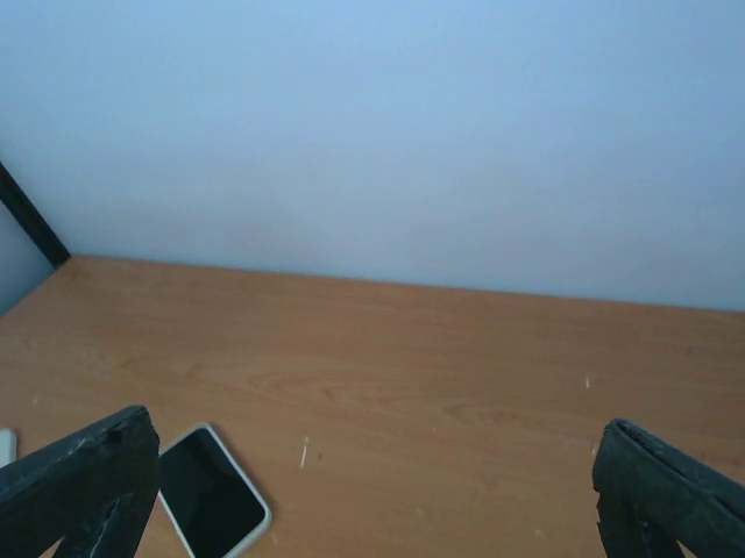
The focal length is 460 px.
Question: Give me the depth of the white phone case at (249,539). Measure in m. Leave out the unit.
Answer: 0.410

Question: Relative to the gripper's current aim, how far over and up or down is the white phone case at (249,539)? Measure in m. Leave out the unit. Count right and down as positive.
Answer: (-0.115, +0.330)

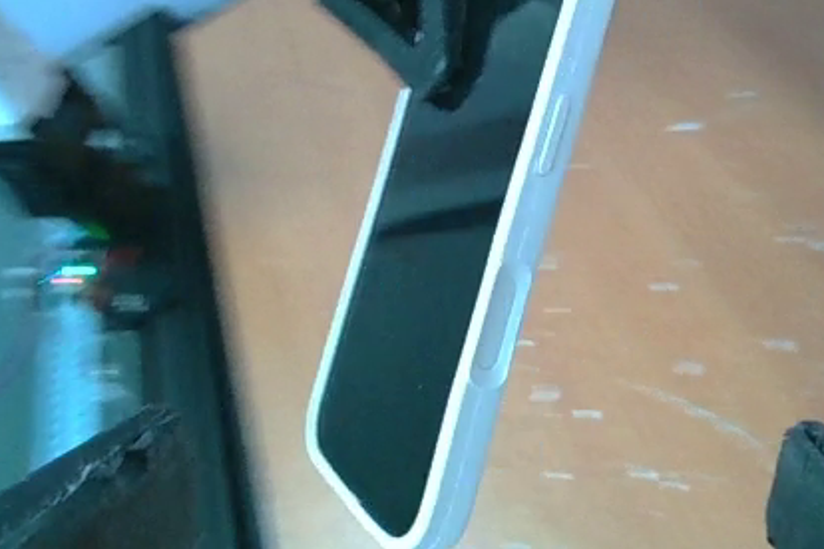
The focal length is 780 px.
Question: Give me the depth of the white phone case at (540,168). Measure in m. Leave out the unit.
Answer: 0.166

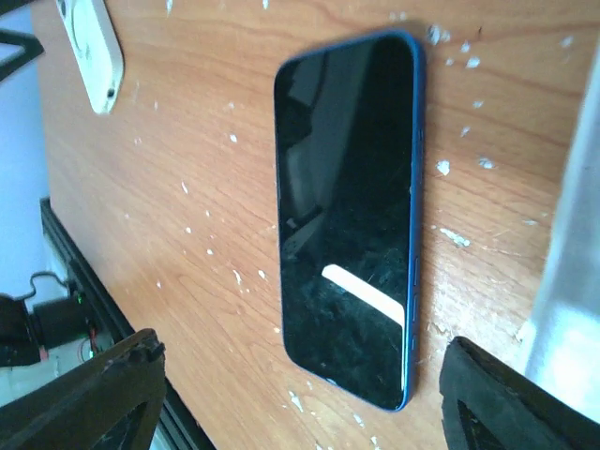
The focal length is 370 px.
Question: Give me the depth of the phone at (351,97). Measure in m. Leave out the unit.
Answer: 0.139

